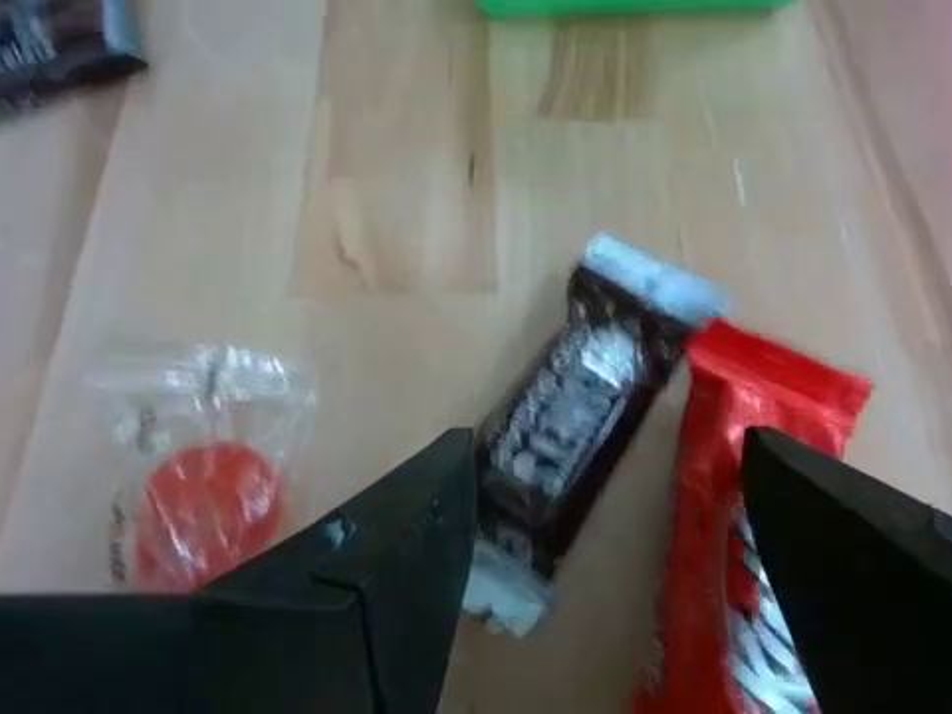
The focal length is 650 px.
To line the gripper up with the dark mini bar at x=568, y=421, it should move 0.4 in to the left and 0.1 in up.
To center the red-wrapped bar at x=746, y=520 on the tool axis, the gripper moves 0.7 in to the right and 0.2 in down.
